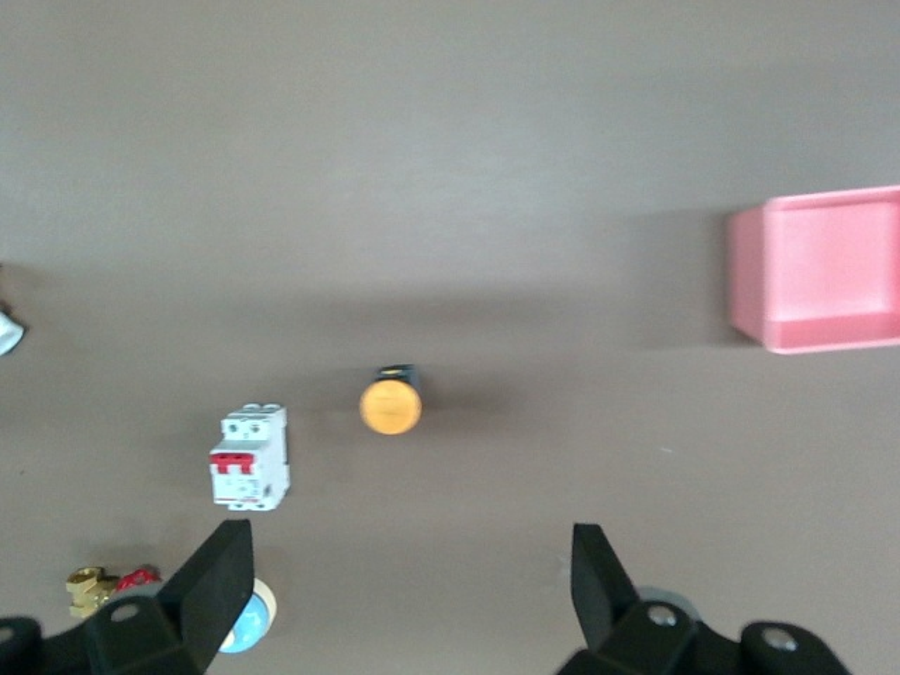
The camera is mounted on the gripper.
| the yellow button located at column 390, row 408 lateral side relative to the gripper | left |
| the yellow button located at column 390, row 408 forward distance from tips along the approach axis (inches) | 8.7 |
